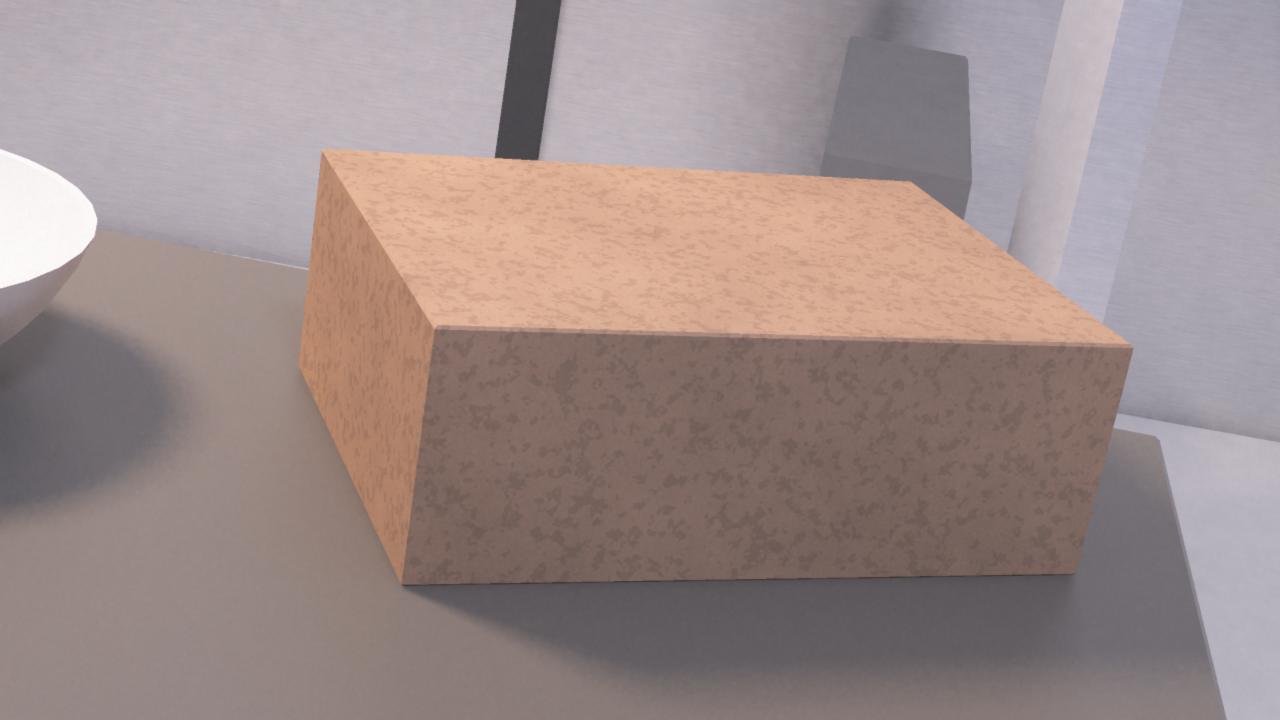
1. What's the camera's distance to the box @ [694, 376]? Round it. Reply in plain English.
The camera is 0.5 m from the box @ [694, 376].
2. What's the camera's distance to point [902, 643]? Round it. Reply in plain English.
The camera is 0.5 m from point [902, 643].
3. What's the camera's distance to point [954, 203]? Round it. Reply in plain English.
The camera is 1.9 m from point [954, 203].
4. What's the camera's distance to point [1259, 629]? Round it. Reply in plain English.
The camera is 2.3 m from point [1259, 629].
